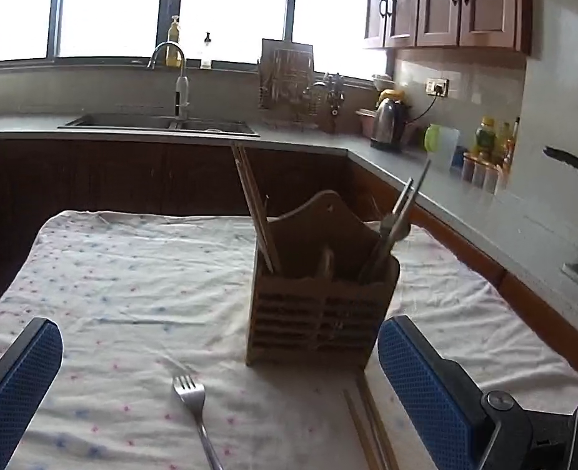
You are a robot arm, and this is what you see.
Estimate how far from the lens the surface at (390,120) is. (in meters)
About 1.758 m
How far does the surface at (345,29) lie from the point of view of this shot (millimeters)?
About 2140 mm
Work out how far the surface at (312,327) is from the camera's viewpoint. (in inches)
About 17.4 in
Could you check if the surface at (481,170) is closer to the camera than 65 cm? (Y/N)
N
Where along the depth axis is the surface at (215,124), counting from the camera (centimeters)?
About 187.1 cm
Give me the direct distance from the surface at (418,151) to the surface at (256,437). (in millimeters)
About 1741 mm
